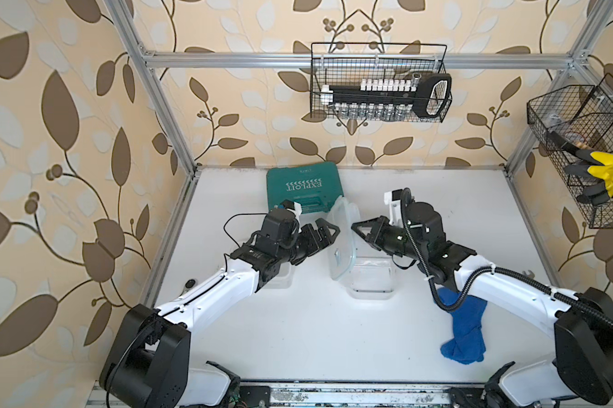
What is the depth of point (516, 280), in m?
0.525
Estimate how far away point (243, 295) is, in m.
0.577
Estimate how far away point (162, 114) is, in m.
1.059
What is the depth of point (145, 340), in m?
0.463
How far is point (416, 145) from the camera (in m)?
1.195
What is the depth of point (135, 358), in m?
0.453
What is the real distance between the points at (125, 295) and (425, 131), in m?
1.024
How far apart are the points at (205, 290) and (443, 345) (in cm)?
60.9
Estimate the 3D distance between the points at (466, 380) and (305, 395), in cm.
37.9
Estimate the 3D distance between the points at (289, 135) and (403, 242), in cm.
61.9
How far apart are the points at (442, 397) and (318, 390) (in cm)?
28.3
